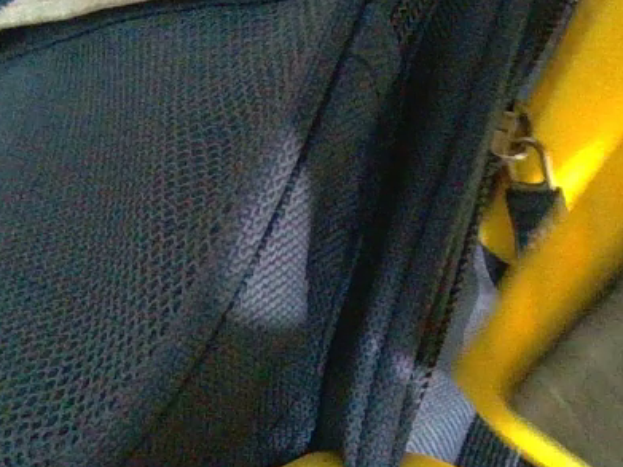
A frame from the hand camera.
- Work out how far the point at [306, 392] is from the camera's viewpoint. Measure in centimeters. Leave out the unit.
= 8.8
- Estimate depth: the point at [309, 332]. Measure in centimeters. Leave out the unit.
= 8.6
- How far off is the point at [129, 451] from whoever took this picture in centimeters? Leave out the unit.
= 7.8
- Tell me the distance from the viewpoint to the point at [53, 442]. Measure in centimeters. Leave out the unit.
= 8.1
